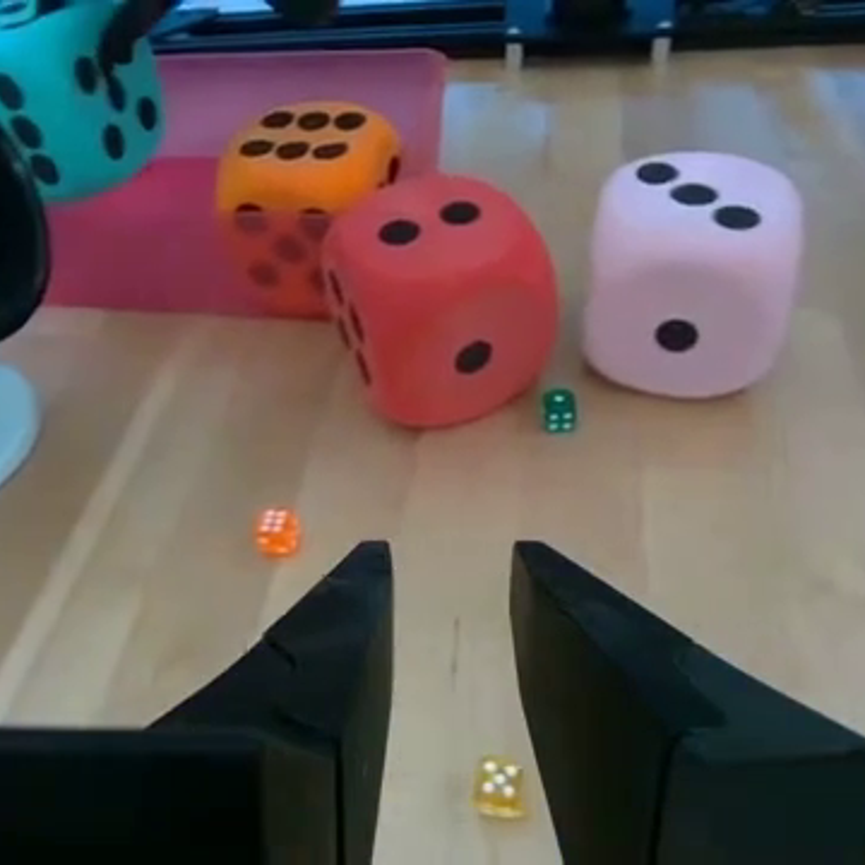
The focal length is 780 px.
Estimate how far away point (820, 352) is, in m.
0.364
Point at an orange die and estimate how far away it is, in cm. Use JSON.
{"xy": [279, 520], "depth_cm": 32.0}
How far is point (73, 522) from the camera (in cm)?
34.0
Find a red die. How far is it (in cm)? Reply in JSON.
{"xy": [440, 272], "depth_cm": 31.4}
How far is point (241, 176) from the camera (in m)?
0.411
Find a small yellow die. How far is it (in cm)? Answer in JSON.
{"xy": [498, 772], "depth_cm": 24.9}
